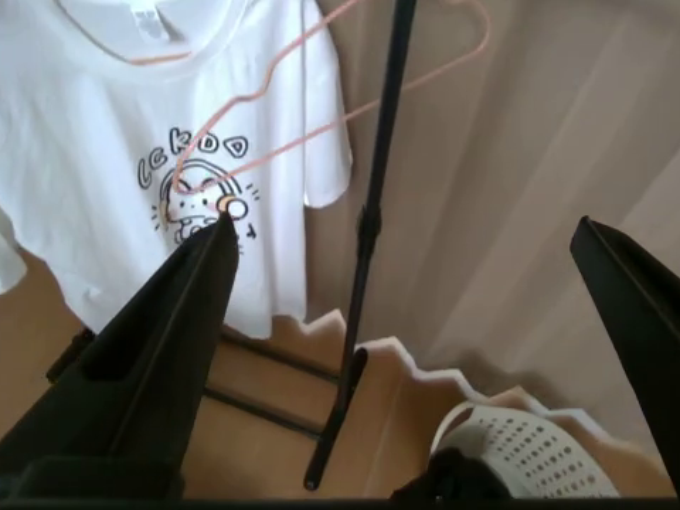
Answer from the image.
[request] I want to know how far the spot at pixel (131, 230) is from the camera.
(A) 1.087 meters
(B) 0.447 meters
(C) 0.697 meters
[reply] (C)
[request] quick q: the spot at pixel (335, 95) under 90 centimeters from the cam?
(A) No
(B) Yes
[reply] (B)
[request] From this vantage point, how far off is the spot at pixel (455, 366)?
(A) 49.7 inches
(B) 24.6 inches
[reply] (A)
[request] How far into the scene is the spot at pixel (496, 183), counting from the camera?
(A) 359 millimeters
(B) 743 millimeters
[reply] (B)
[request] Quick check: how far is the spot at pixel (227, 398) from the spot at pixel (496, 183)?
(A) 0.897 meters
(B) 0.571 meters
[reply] (A)
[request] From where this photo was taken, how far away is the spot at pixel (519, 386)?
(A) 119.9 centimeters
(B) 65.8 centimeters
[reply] (A)
